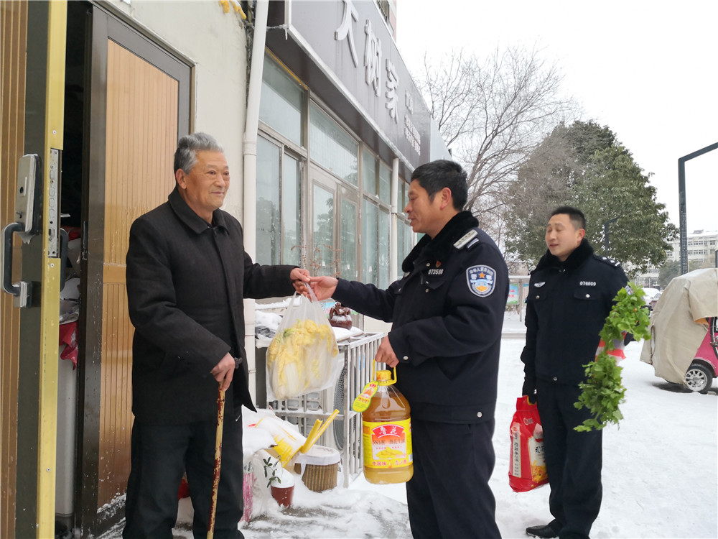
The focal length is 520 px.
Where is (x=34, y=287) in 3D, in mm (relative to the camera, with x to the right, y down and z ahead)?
(-992, 56, 1581)

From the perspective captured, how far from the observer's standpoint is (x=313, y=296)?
279cm

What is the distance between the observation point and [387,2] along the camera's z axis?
10.4 metres

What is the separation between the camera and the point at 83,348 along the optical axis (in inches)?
106

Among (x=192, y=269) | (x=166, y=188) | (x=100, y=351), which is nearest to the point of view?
(x=192, y=269)

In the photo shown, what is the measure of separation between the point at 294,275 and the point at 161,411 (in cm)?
96

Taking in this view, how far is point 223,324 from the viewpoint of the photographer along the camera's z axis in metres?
2.44

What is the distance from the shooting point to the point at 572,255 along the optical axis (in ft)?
11.2

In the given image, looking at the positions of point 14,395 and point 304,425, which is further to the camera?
point 304,425

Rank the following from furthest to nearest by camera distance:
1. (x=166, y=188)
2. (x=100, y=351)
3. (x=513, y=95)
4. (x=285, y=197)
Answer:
1. (x=513, y=95)
2. (x=285, y=197)
3. (x=166, y=188)
4. (x=100, y=351)

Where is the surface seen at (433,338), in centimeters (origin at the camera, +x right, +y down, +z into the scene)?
(32, 29, 220)

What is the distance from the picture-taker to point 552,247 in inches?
139

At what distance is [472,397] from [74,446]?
6.80 feet

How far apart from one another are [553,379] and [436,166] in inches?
66.7

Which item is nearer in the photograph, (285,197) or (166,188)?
(166,188)

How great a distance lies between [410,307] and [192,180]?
3.90 ft

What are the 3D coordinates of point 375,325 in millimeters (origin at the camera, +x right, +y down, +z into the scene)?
(274, 945, 8773)

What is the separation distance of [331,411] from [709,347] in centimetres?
646

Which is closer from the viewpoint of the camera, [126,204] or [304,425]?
[126,204]

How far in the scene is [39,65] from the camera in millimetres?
1586

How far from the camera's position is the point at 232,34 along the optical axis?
400 centimetres

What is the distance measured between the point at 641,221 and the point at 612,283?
27.8 metres

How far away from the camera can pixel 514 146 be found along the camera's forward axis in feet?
77.3
